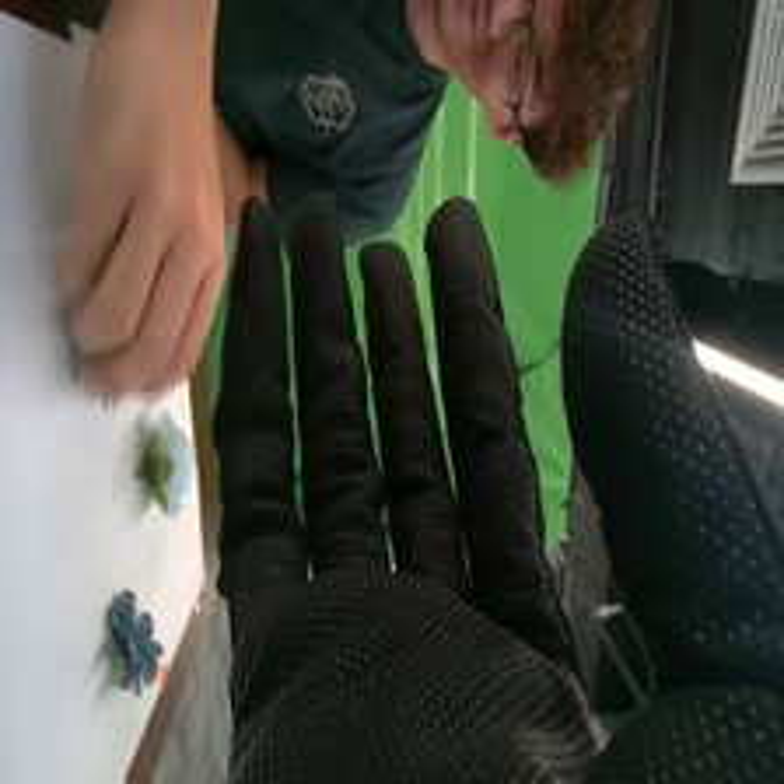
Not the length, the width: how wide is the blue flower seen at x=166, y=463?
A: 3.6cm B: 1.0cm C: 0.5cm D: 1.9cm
A

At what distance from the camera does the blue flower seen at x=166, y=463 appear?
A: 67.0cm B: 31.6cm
B

